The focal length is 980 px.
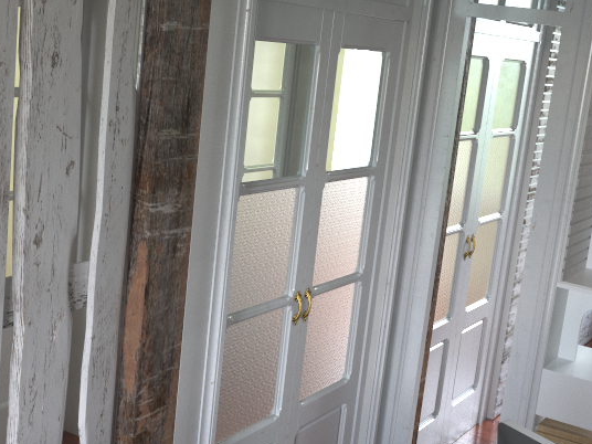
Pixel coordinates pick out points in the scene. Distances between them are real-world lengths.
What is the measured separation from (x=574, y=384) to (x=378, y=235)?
936mm

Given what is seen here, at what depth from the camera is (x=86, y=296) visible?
8.10 ft

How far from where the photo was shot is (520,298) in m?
3.70

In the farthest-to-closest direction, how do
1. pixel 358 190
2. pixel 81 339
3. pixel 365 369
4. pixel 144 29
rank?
pixel 81 339, pixel 365 369, pixel 358 190, pixel 144 29

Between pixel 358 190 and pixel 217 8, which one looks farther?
pixel 358 190

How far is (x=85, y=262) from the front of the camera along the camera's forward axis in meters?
2.44

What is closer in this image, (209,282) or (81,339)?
(209,282)

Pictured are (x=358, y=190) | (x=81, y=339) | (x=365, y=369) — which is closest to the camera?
(x=358, y=190)

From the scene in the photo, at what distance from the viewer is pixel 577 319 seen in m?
3.79

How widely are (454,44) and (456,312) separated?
58.9 inches

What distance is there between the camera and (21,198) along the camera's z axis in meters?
2.21

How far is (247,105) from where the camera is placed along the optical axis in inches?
114

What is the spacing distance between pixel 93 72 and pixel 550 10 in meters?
2.03

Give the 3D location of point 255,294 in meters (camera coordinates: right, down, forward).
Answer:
(-0.13, 0.23, 3.14)

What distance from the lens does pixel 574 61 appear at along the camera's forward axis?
3483 millimetres

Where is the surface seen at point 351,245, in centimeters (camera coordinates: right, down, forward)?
(21, 9, 365)

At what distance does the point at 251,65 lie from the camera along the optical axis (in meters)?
2.88

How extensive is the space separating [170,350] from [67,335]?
0.37 metres

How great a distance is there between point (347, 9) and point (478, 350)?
2.50 meters

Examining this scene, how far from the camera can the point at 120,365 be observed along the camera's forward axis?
8.63 ft

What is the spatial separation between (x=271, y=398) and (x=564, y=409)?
3.78 feet

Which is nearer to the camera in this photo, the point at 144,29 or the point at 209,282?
the point at 144,29

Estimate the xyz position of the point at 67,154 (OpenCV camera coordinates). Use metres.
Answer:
(-0.52, -0.16, 2.30)
